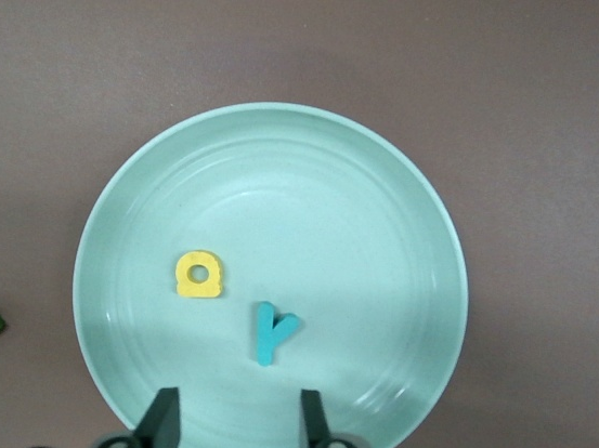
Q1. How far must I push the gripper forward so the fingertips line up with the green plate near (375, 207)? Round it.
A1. About 6 centimetres

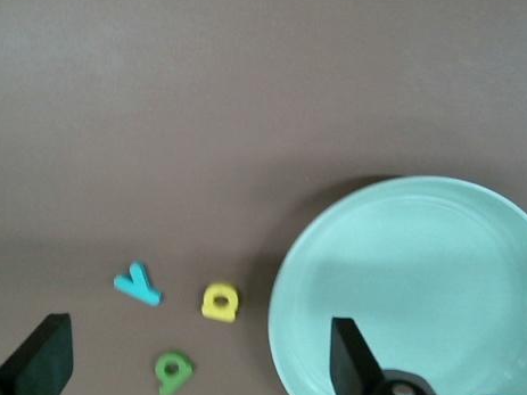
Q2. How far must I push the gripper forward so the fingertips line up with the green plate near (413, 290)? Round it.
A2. About 14 centimetres

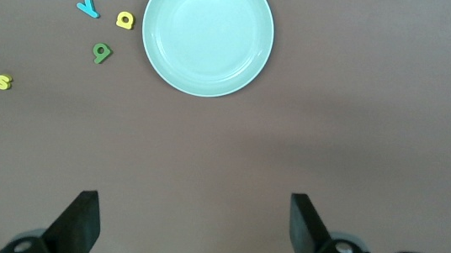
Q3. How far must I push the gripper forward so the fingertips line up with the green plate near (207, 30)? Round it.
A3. About 36 centimetres

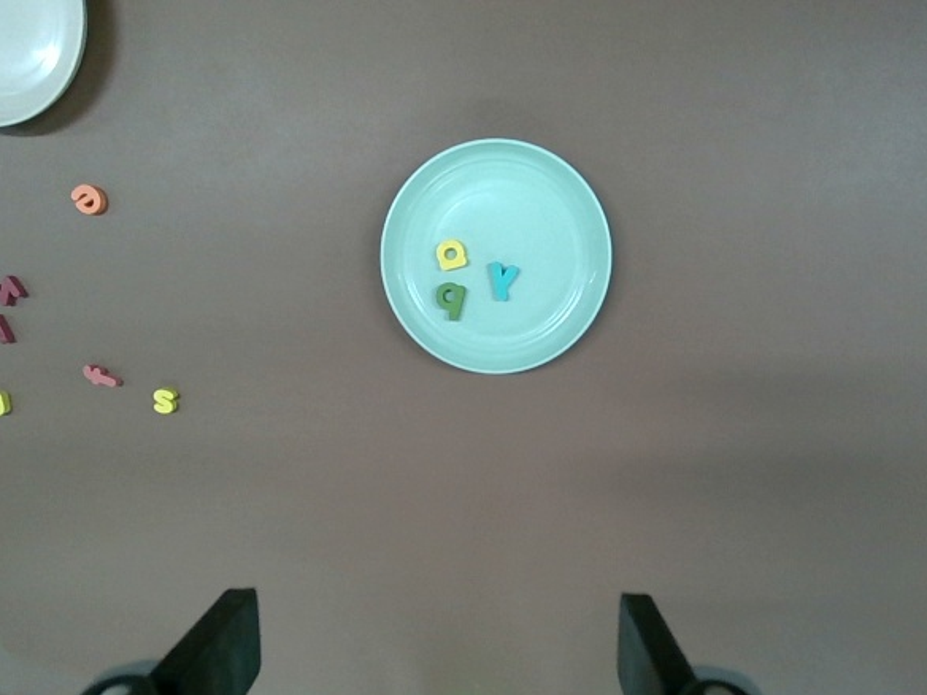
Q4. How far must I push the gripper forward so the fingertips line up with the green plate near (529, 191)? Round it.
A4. About 39 centimetres

